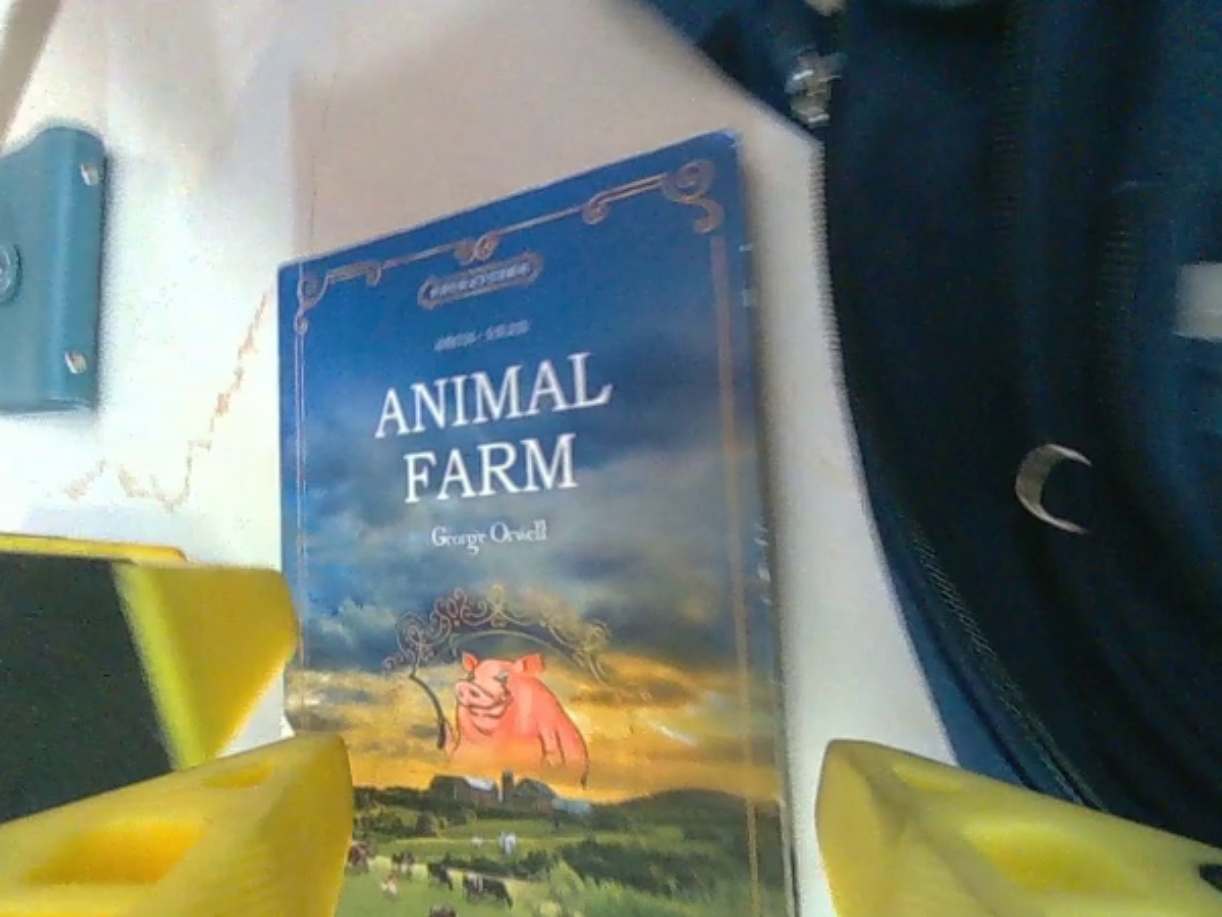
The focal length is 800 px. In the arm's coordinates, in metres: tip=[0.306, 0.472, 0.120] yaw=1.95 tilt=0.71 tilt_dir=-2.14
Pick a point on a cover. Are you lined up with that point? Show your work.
Cover: pixel (540, 612)
Spot straight below the gripper: (763, 685)
Gap right in the picture ≈ -0.055 m
Gap up in the picture ≈ 0.013 m
Picture right, in the arm's axes = (cos(yaw), sin(yaw)) = (cos(1.95), sin(1.95)) = (-0.370, 0.929)
Picture up, in the arm's axes = (-sin(yaw), cos(yaw)) = (-0.929, -0.370)
Move = gap right * picture right + gap up * picture up = -0.055 * (-0.370, 0.929) + 0.013 * (-0.929, -0.370) = (0.008, -0.056) m
Target = tip + move = (0.306, 0.472) + (0.008, -0.056) = (0.314, 0.416) m
Distance to move = sqrt(0.008^2 + (-0.056)^2) = 0.057 m
Lined up (within 0.02 m)? 0.057 >= 0.02, so no
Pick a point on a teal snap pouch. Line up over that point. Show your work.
Teal snap pouch: pixel (35, 265)
Spot straight below the gripper: (763, 685)
Gap right in the picture ≈ -0.274 m
Gap up in the picture ≈ 0.136 m
Picture right, in the arm's axes = (cos(yaw), sin(yaw)) = (cos(1.95), sin(1.95)) = (-0.370, 0.929)
Picture up, in the arm's axes = (-sin(yaw), cos(yaw)) = (-0.929, -0.370)
Move = gap right * picture right + gap up * picture up = -0.274 * (-0.370, 0.929) + 0.136 * (-0.929, -0.370) = (-0.025, -0.305) m
Target = tip + move = (0.306, 0.472) + (-0.025, -0.305) = (0.281, 0.167) m
Distance to move = sqrt((-0.025)^2 + (-0.305)^2) = 0.306 m
Already lined up (within 0.02 m)? 0.306 >= 0.02, so no
